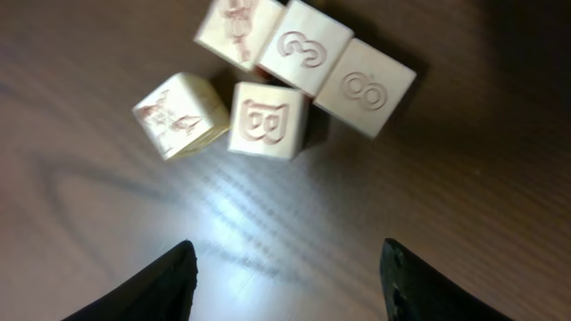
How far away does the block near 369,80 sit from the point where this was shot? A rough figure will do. 12 centimetres
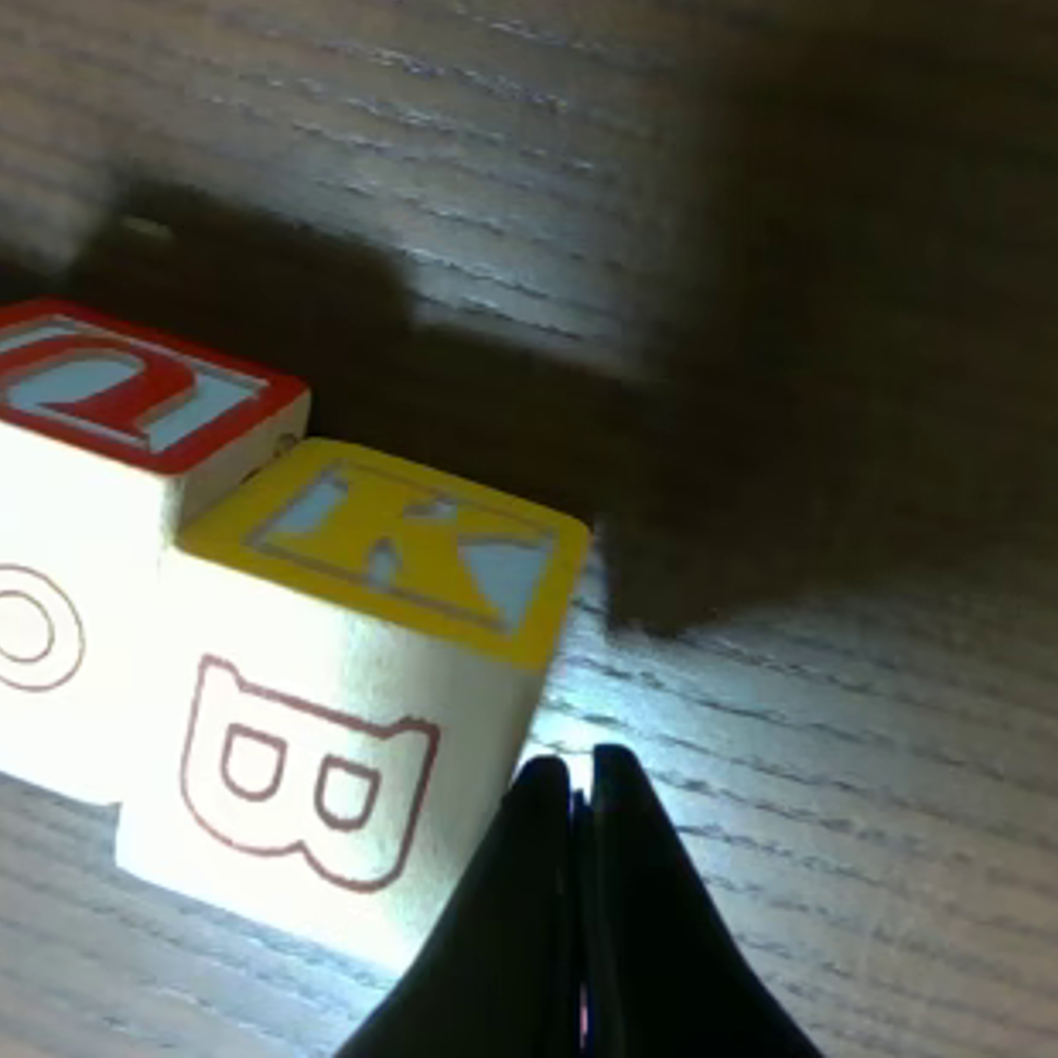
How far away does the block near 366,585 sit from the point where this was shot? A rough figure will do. 8 centimetres
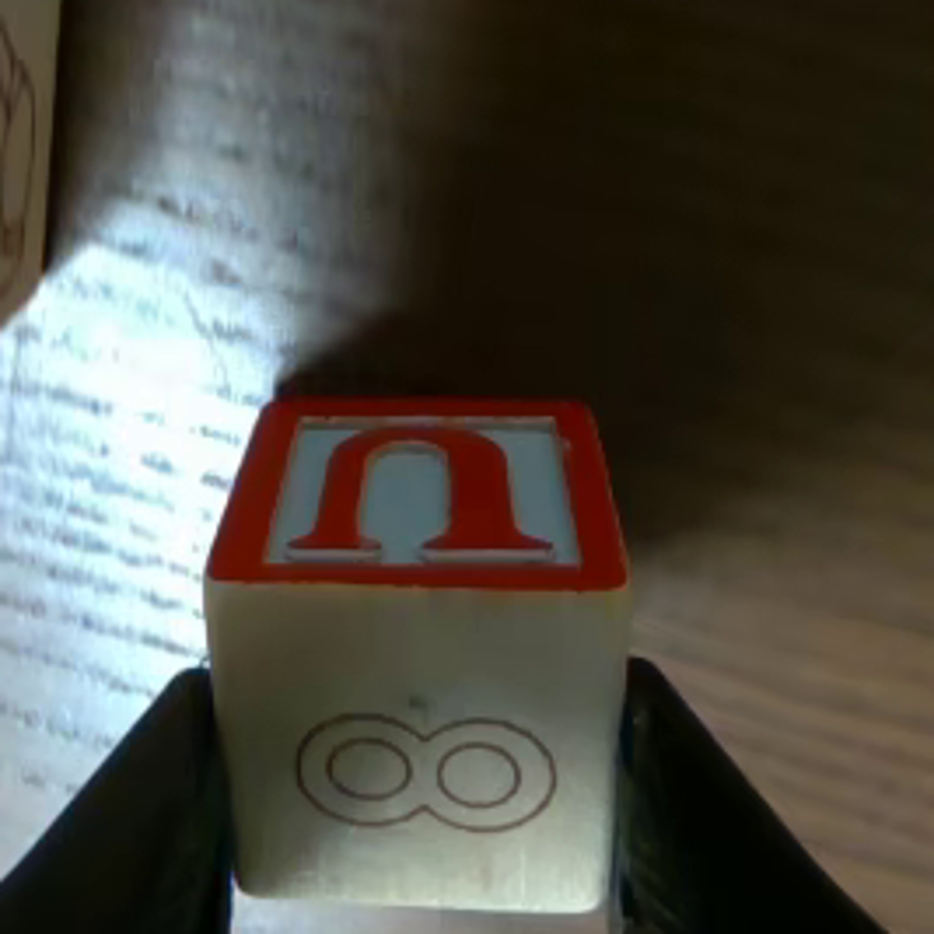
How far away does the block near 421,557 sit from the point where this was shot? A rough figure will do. 8 centimetres
